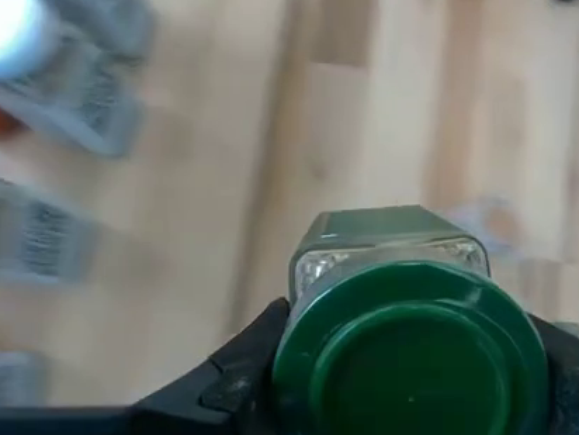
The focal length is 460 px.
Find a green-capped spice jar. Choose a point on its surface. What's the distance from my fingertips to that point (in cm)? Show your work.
Where the fingertips would meet: pixel (397, 321), depth ≈ 11.0 cm
Green-capped spice jar: pixel (411, 380), depth ≈ 7.3 cm
Ahead = object depth - fingertip depth = 7.3 - 11.0 = -3.7 cm
Right of the fingertips ≈ -0.1 cm
Down from the fingertips ≈ 0.3 cm
Straight-line distance = sqrt(ahead^2 + right^2 + down^2) = sqrt((-3.7)^2 + (-0.1)^2 + 0.3^2) = 3.7 cm
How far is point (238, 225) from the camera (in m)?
0.28
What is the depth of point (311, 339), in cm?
7.2
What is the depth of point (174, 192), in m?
0.28
